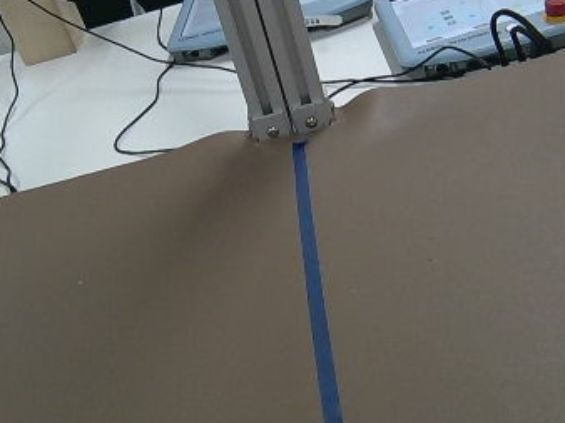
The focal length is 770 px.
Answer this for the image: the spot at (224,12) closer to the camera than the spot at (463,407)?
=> No
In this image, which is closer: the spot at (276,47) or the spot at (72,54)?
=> spot at (276,47)
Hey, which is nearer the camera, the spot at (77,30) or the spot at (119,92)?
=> spot at (119,92)
